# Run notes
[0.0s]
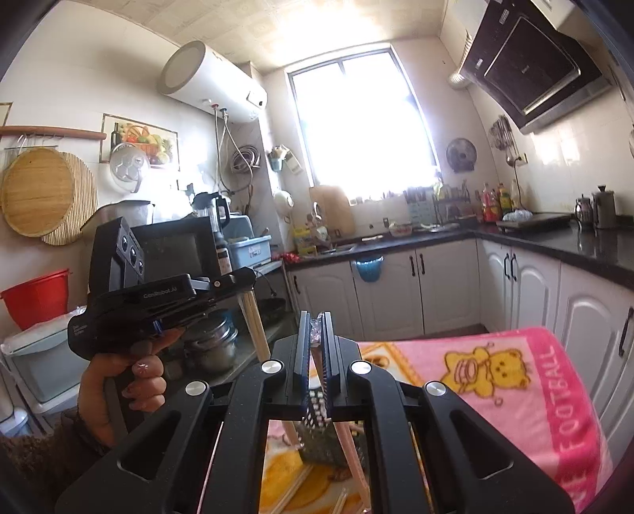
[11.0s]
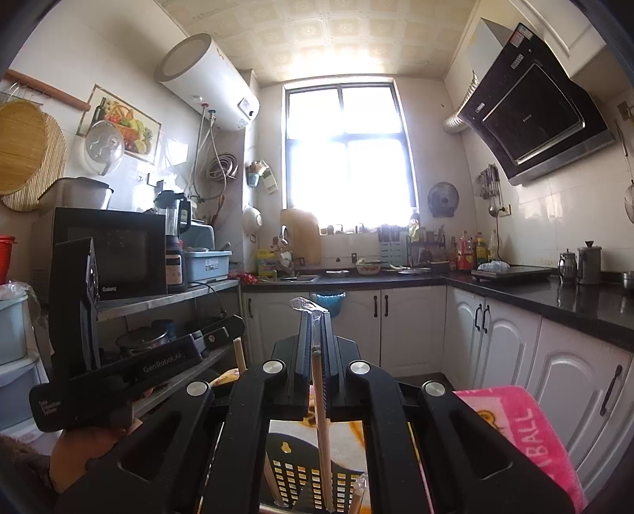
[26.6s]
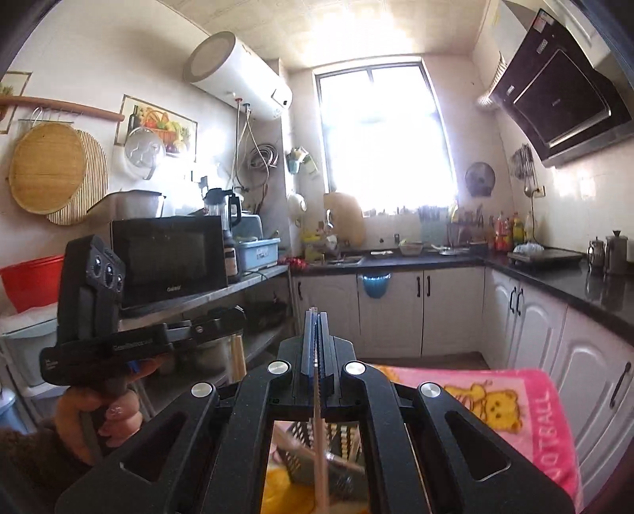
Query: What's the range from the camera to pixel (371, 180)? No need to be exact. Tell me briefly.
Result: About 2.0 m.
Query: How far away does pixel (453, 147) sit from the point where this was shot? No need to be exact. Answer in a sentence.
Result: The camera is 1.7 m from pixel (453, 147).
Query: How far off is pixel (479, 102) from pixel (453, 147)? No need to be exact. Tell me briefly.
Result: Roughly 0.6 m in a straight line.
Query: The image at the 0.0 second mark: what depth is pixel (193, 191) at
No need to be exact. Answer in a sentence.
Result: I'd say 1.3 m.
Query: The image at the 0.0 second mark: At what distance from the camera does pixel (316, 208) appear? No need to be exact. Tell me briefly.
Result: About 1.7 m.
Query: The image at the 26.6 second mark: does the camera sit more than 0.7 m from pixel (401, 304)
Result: yes
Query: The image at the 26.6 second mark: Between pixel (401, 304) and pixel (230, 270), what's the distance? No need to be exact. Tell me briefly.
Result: Around 1.0 m, point to point.
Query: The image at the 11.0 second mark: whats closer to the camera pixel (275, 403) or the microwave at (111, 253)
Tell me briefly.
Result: Closer: pixel (275, 403)
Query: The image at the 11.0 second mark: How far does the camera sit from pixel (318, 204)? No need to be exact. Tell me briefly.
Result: About 2.1 m.
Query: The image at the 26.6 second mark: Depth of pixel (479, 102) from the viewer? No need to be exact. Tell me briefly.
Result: Close to 1.4 m.
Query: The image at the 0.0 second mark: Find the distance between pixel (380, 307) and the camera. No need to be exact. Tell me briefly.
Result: Close to 1.5 m.
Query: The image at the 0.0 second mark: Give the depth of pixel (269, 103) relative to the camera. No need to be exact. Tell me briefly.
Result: 2.0 m.
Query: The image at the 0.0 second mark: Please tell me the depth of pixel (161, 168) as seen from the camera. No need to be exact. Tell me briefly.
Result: Approximately 1.1 m.
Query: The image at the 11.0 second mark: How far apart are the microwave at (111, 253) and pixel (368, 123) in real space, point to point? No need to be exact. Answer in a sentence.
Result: That's roughly 2.3 m.
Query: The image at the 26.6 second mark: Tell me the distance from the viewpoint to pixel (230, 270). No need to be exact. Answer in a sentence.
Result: I'd say 1.0 m.
